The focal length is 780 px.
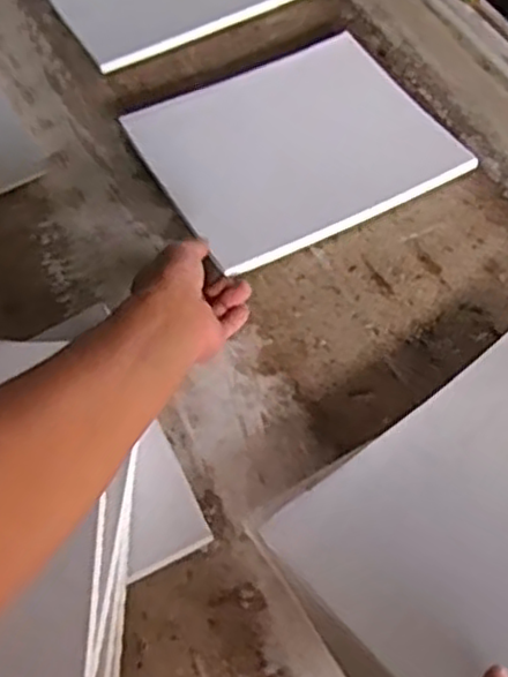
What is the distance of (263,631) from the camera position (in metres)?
0.566

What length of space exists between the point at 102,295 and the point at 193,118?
0.200 metres

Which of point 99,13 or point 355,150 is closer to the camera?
point 355,150

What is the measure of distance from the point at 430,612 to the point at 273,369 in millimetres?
219

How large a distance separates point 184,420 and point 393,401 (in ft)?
0.555

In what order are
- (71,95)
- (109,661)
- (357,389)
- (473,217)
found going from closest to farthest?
(109,661)
(357,389)
(473,217)
(71,95)

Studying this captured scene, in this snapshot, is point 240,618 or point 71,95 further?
point 71,95

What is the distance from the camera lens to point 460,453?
1.896 ft

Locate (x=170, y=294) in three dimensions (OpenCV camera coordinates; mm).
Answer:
(-59, -31, 543)

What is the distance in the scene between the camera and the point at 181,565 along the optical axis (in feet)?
1.922

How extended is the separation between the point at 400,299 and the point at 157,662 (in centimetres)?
34.4

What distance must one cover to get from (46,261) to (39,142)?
0.140 meters

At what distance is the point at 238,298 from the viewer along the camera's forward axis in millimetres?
664

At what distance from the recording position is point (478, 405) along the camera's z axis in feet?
1.945

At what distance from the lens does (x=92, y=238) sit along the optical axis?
0.716 m

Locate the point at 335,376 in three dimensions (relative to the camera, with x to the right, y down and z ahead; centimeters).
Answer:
(6.7, 3.1, 65.3)

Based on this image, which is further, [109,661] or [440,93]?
[440,93]

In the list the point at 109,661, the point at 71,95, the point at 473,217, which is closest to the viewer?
the point at 109,661

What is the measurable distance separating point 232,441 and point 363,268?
7.73 inches

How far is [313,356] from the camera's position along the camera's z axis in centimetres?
66.0

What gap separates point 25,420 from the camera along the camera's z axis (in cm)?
41.7

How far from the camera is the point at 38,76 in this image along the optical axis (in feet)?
2.619

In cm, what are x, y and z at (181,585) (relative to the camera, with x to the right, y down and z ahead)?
(-5.2, 17.6, 58.0)
